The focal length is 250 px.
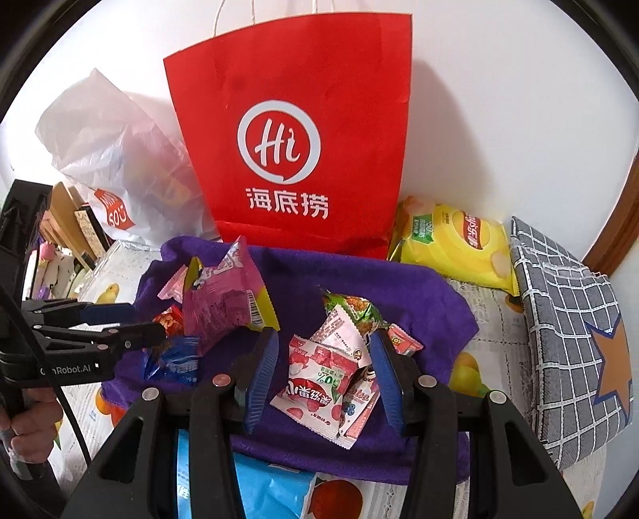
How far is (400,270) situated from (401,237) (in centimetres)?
4.4

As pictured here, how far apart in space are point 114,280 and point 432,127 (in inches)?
20.90

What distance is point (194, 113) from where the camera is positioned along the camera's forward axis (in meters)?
0.18

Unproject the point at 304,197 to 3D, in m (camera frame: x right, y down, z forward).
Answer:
(-0.020, -0.074, 0.236)

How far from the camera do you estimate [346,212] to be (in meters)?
0.23

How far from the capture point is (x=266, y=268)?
289mm

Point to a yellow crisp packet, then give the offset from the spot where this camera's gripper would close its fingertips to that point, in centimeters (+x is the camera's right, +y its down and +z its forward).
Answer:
[451, 244], offset (15.1, -7.0, 13.7)

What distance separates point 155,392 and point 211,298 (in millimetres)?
152

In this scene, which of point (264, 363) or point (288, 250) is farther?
point (288, 250)

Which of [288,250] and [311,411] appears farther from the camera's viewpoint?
[288,250]

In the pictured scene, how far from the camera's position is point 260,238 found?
0.979ft

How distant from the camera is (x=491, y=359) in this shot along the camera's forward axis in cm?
20.9

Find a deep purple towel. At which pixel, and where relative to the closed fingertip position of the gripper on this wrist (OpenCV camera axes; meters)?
[419, 292], offset (0.100, -0.015, 0.118)

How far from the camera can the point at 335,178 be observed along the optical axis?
0.21 m

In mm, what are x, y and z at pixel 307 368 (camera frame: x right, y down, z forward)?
(-13, 76, 183)

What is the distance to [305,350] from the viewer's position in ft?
0.64

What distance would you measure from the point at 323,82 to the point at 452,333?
0.25m

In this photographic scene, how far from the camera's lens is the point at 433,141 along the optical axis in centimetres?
26.0

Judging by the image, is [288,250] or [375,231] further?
[288,250]
